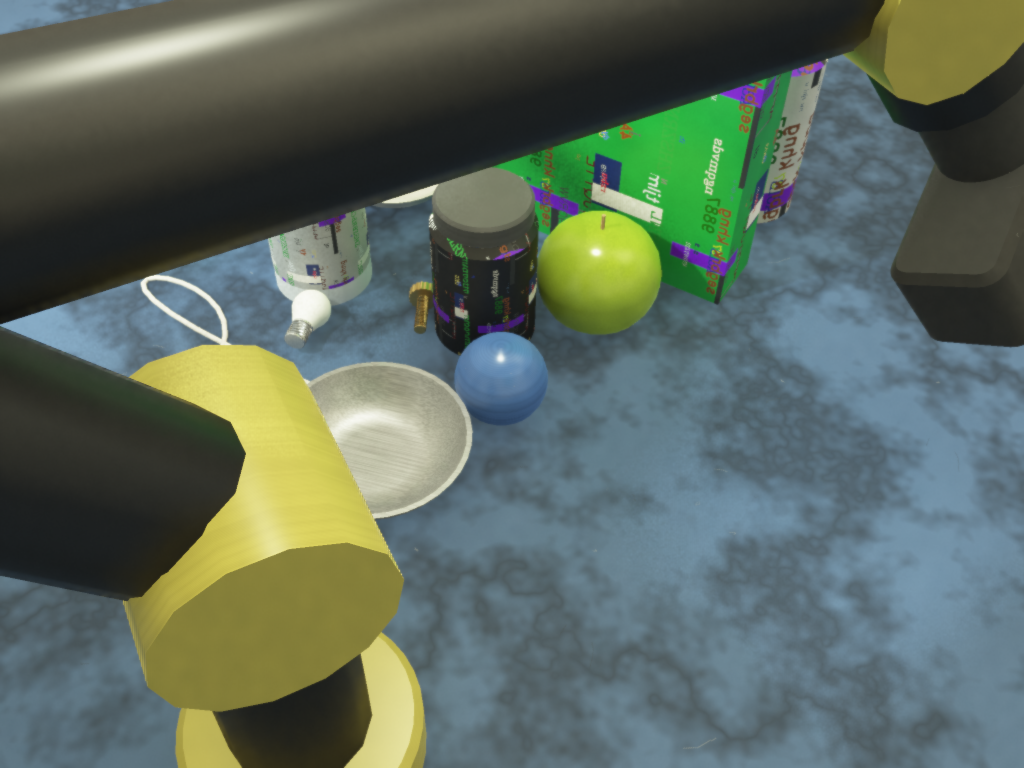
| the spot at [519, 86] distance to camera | 29.6 centimeters |
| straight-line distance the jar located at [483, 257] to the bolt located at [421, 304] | 9.6 centimeters |
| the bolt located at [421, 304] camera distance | 68.6 centimeters |
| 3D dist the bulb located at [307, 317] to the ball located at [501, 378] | 14.6 centimeters |
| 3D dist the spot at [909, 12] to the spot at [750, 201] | 29.3 centimeters |
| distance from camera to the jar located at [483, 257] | 60.2 centimeters |
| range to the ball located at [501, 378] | 59.7 centimeters |
